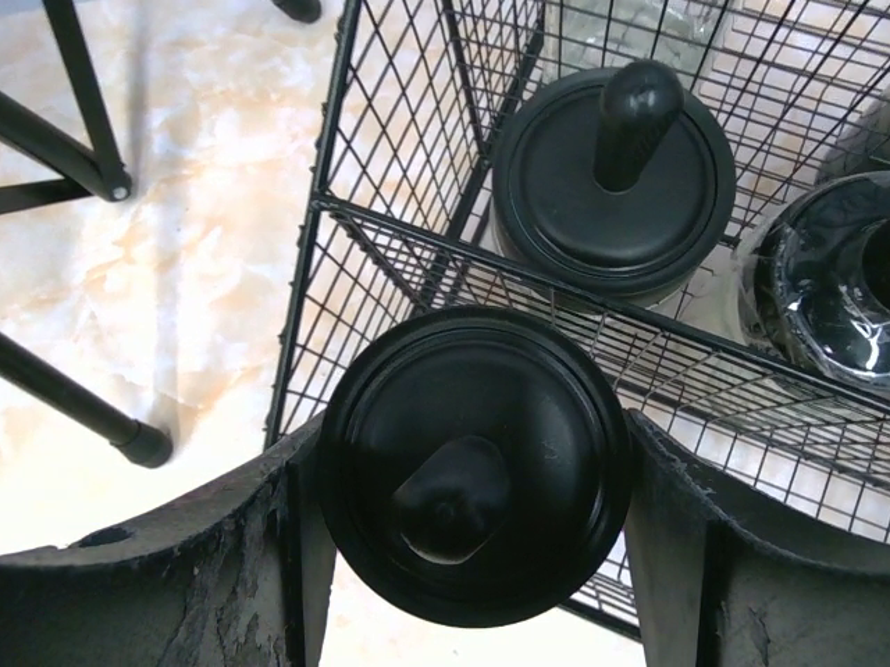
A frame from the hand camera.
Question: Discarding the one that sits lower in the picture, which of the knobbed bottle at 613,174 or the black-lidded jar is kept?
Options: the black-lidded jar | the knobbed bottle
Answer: the knobbed bottle

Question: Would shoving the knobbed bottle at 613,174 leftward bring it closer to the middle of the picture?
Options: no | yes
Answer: yes

